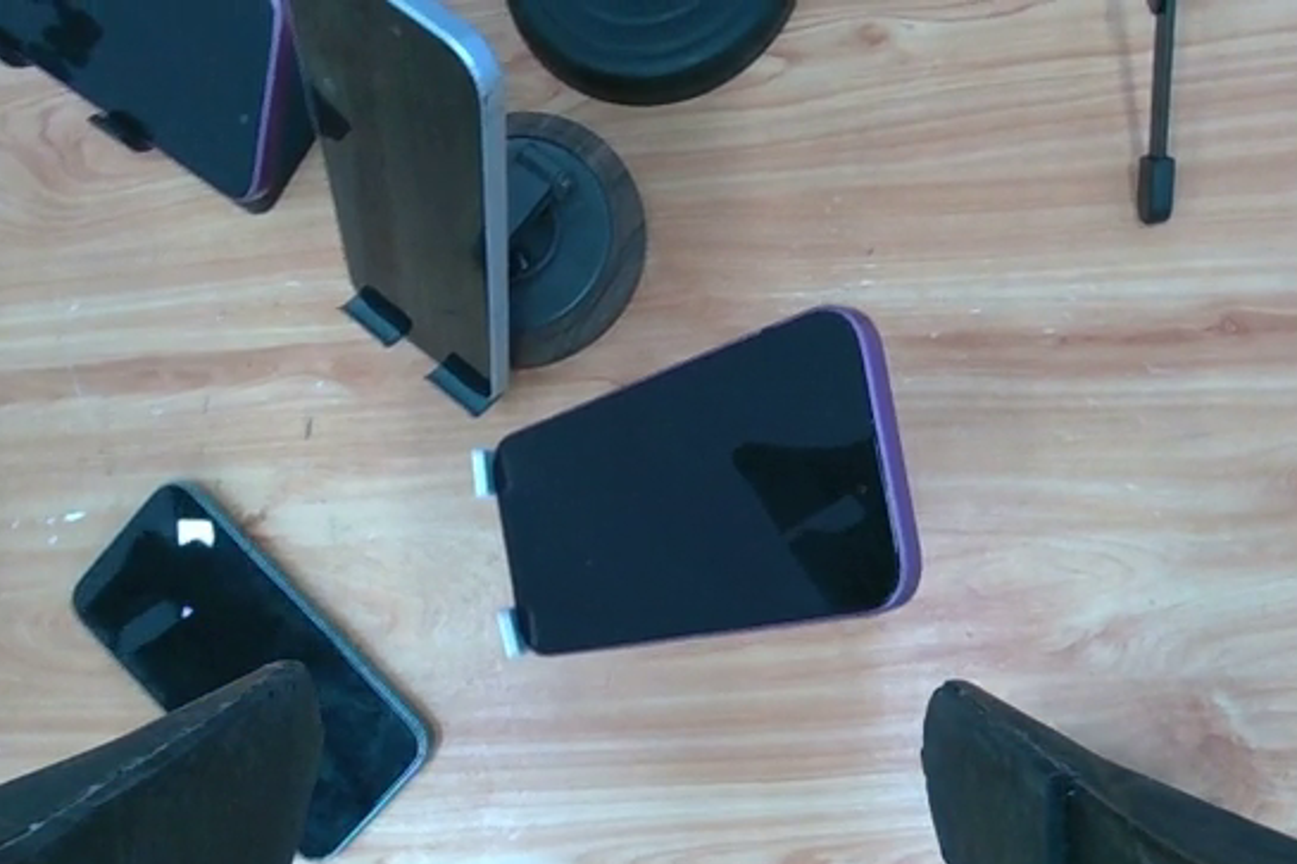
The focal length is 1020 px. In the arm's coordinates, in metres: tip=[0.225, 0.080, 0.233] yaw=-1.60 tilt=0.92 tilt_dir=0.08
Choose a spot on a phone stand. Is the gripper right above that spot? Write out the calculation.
Phone stand: pixel (641, 53)
Spot straight below the gripper: (731, 640)
Offset right in the image ≈ -0.029 m
Offset up in the image ≈ 0.207 m
Image right, in the arm's axes = (cos(yaw), sin(yaw)) = (cos(-1.60), sin(-1.60)) = (-0.029, -1.000)
Image up, in the arm's axes = (-sin(yaw), cos(yaw)) = (1.000, -0.029)
Move = offset right × image right + offset up × image up = -0.029 × (-0.029, -1.000) + 0.207 × (1.000, -0.029) = (0.208, 0.023) m
Target = tip + move = (0.225, 0.080) + (0.208, 0.023) = (0.433, 0.103) m
Distance to move = √(0.208² + 0.023²) = 0.209 m
Lined up (within 0.02 m)? 0.209 ≥ 0.02, so no
